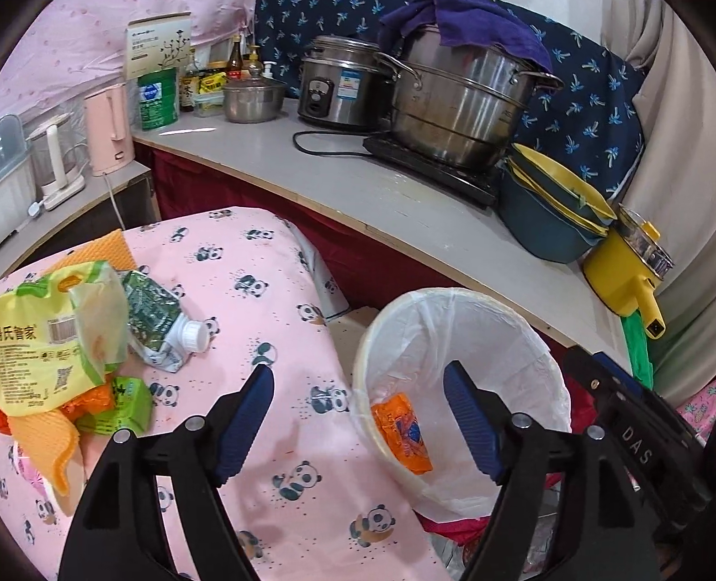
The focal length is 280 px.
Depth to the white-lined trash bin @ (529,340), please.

about 30 centimeters

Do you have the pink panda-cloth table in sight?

yes

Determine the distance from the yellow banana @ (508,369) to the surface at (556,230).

can't see any yellow banana

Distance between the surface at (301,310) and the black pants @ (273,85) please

black pants not visible

